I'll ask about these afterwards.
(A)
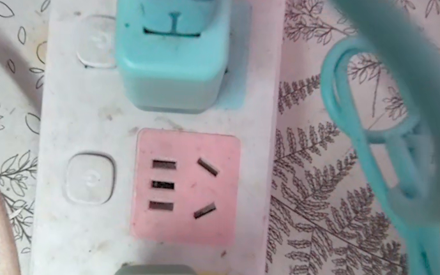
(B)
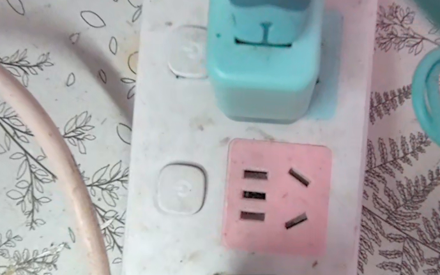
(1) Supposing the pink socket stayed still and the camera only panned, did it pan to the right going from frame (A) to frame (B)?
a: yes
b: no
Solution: b: no
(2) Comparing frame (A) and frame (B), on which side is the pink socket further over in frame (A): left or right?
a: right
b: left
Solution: b: left
